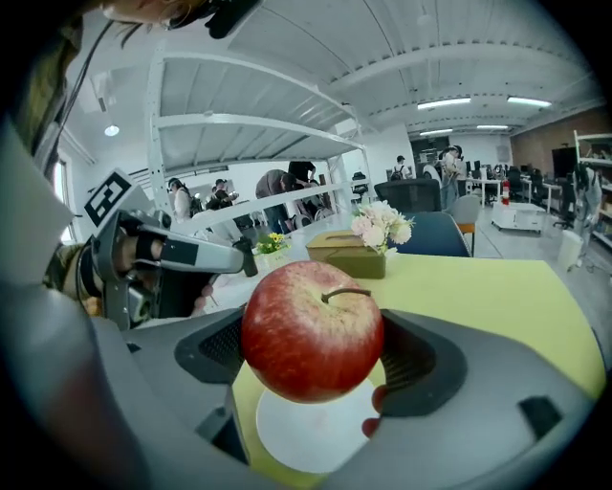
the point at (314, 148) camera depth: 133.7 cm.
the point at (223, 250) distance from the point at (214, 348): 9.8 cm.
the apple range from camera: 5.9 cm.
